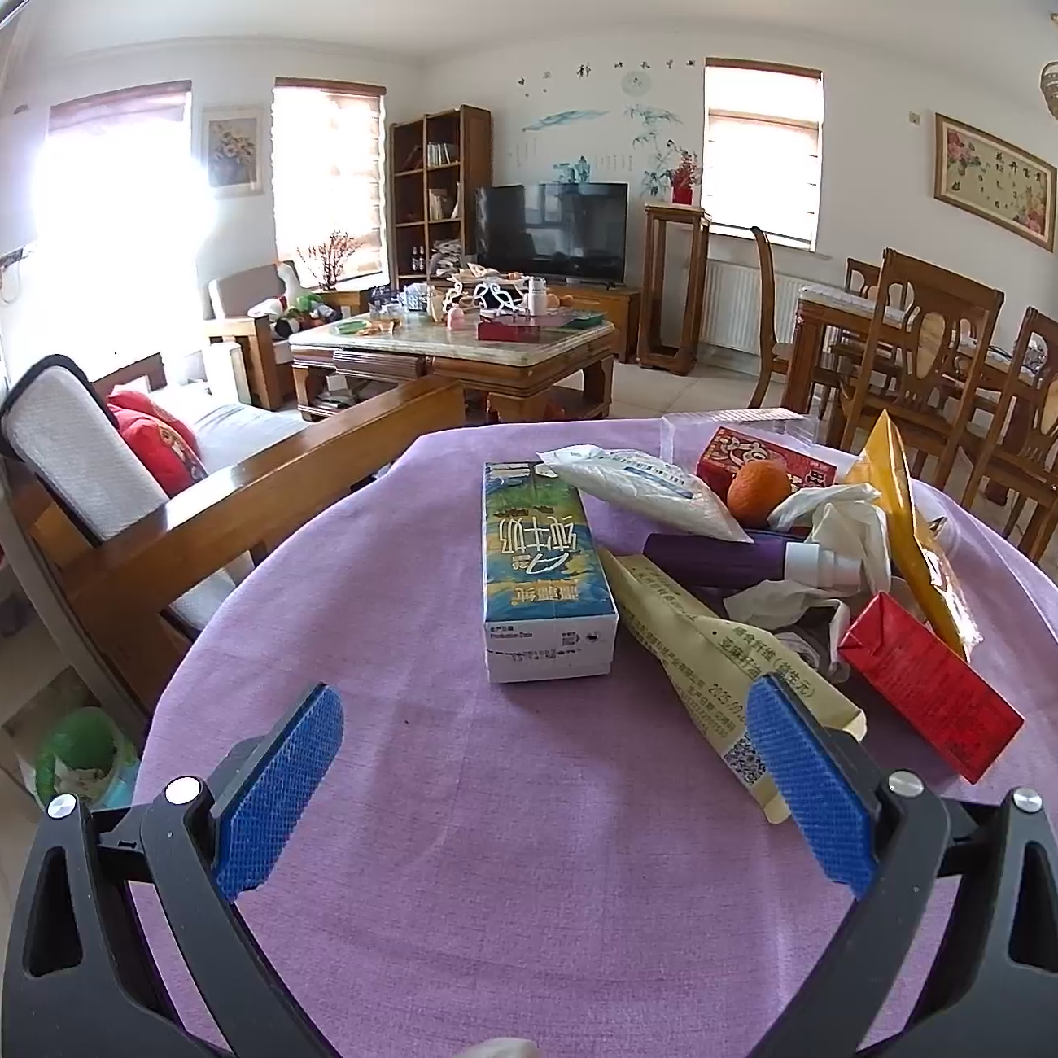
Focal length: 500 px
> Would a person carrying the orange seen at (756,492) over to the red milk carton seen at (931,688) have to move it toward the right or the left side of the photo?
right
> For a robot that picked up the purple cloth seen at (475,814), which way would it carry it to reach the orange seen at (756,492), left or right in the frame?
right
> Relative to the white plastic bag seen at (654,488), tell me if the red milk carton seen at (931,688) is right or left in the image.
right
> If the robot picked up the white plastic bag seen at (654,488) and set it down at the purple cloth seen at (475,814), would the object move farther from the camera or closer to the camera?
closer
